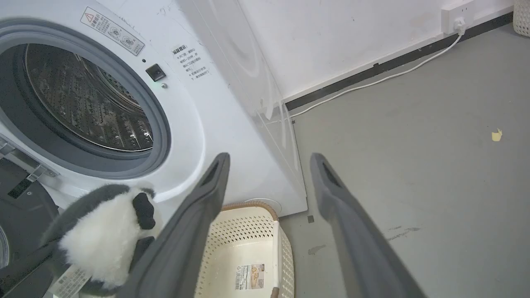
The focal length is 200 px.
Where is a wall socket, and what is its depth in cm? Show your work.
Pixel: (453, 11)
Edges: (441, 17), (473, 16)
Size in pixels = sqrt((473 - 441)^2 + (17 - 16)^2) = 32 px
True size: about 11.2 cm
Distance from the camera = focal length * true size / size in pixels = 200 * 11.2 / 32 = 70.0 cm
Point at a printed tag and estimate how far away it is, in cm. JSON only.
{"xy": [249, 272], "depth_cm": 51.0}
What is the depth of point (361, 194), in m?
0.534
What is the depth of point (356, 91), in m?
0.830
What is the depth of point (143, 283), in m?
0.052
